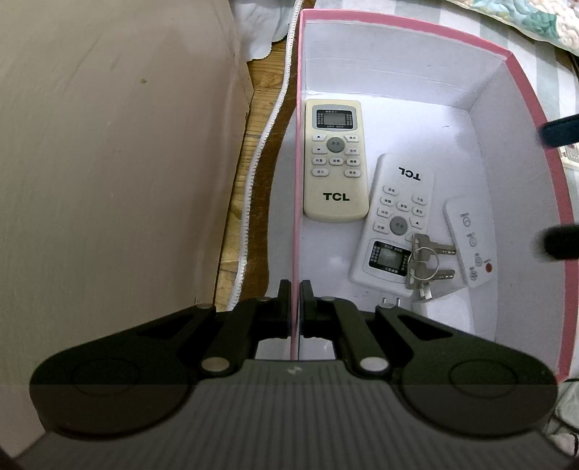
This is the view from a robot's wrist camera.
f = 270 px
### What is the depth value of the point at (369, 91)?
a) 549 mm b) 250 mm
b

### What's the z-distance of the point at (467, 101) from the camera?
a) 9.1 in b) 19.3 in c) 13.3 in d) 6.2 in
a

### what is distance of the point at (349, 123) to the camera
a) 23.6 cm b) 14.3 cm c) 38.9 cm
a

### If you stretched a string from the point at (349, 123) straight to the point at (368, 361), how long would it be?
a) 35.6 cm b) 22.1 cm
b

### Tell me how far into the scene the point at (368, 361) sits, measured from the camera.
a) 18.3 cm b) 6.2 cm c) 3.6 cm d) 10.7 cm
b

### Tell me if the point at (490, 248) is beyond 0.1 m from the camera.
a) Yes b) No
a

